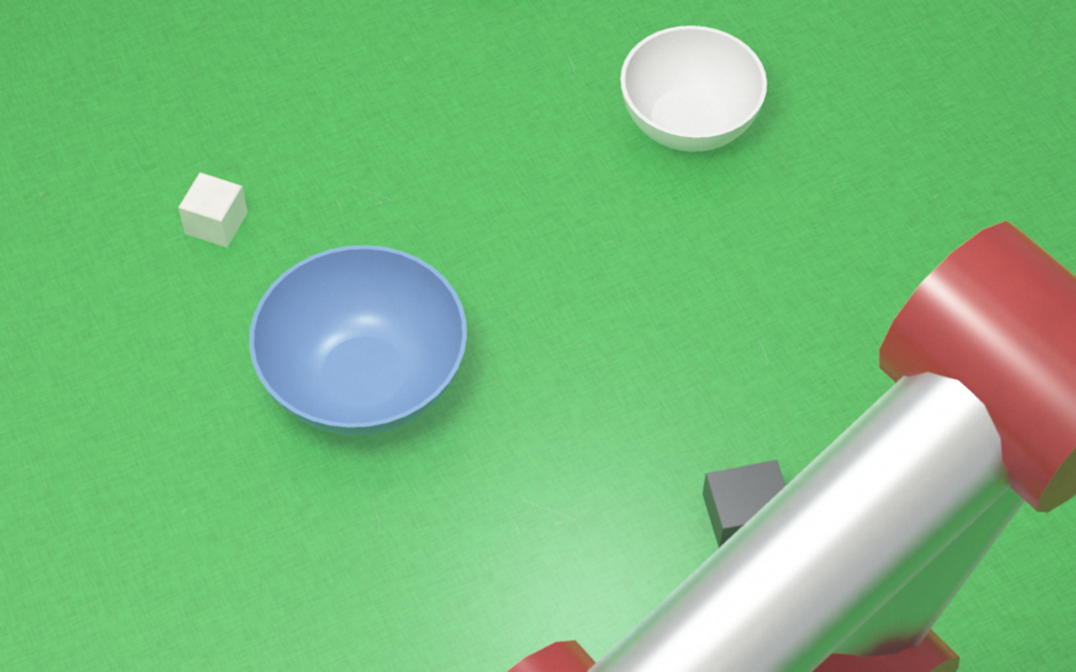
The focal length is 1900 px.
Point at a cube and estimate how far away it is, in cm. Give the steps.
Pixel: (213, 209)
Opposite edges: (183, 200), (243, 219)
Apparent span = sqrt((243 - 183)^2 + (219 - 200)^2) = 63 px
Physical span ≈ 4.8 cm
Depth = focal length * physical span / apparent span = 1900 * 4.8 / 63 = 144.8 cm
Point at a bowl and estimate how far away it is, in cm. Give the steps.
Pixel: (693, 87)
Opposite edges: (622, 88), (766, 88)
Apparent span = 766 - 622 = 144 px
Physical span ≈ 11.0 cm
Depth = focal length * physical span / apparent span = 1900 * 11.0 / 144 = 145.1 cm
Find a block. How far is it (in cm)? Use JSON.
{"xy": [739, 496], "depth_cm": 127.4}
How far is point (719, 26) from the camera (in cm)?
154.4
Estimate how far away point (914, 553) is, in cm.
88.2
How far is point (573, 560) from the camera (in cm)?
128.1
